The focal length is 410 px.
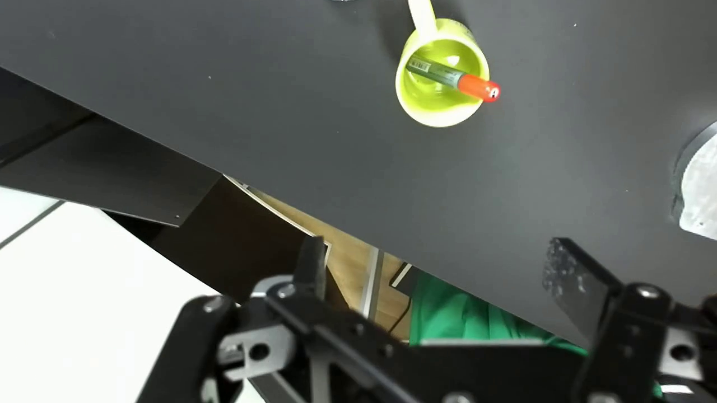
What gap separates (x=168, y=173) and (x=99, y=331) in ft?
1.339

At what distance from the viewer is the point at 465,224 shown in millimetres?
596

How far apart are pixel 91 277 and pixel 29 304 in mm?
128

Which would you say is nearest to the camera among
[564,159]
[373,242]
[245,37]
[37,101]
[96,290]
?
[245,37]

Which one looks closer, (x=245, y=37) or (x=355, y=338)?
(x=355, y=338)

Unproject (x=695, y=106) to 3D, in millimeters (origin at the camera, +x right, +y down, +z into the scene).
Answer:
(380, -110, 466)

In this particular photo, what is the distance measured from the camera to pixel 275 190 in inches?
23.72

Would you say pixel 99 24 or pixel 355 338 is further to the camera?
pixel 99 24

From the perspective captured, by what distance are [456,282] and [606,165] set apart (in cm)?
27.4

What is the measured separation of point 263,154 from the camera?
1.880ft

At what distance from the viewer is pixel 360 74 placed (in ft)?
1.623

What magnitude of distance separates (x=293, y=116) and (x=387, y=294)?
5.089ft

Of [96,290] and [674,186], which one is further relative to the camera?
[96,290]

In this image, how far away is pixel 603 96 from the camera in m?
0.472

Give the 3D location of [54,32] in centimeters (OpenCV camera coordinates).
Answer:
(-38.6, -21.7, 51.9)

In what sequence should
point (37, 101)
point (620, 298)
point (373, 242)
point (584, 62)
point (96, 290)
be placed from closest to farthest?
point (620, 298) < point (584, 62) < point (373, 242) < point (96, 290) < point (37, 101)

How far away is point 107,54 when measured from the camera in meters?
0.527

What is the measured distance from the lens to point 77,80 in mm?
552

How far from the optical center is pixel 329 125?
0.536 meters

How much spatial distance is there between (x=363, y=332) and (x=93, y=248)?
1156 mm

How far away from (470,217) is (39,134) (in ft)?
3.622

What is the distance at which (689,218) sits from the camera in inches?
20.48

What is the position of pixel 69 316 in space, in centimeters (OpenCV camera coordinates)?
(-68.0, 26.5, 96.3)
